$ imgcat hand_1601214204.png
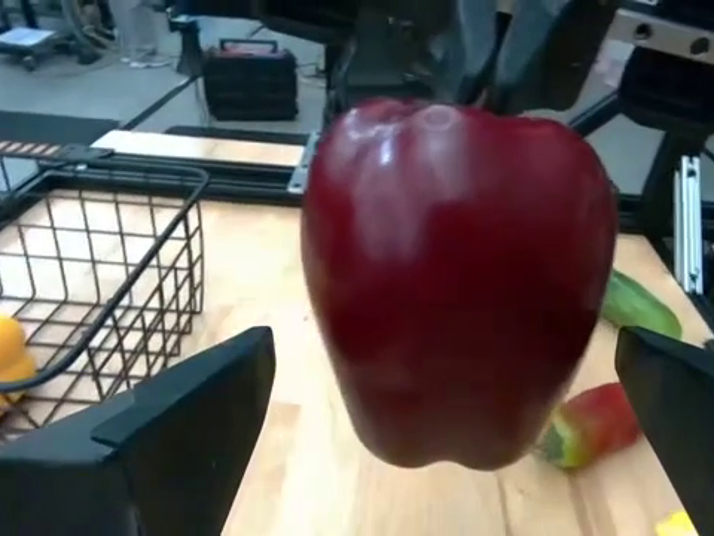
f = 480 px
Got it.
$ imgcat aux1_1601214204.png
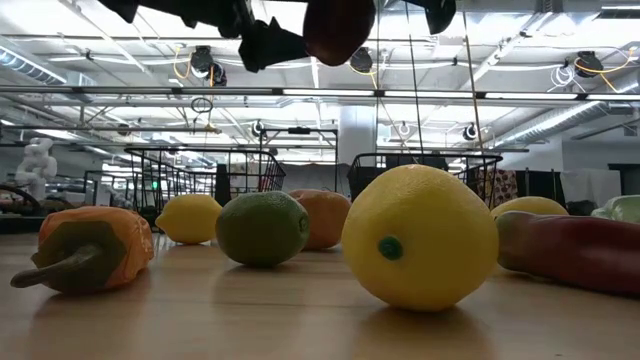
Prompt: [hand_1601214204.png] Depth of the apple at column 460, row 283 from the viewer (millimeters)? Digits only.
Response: 83

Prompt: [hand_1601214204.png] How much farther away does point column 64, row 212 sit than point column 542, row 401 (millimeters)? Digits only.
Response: 469

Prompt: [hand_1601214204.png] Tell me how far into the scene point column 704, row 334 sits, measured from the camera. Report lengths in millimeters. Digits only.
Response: 428

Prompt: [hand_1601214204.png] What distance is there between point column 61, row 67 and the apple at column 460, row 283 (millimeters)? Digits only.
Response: 4690

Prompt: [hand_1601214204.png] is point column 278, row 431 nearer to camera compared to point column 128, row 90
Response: yes

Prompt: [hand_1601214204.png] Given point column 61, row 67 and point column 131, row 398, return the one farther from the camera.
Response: point column 61, row 67

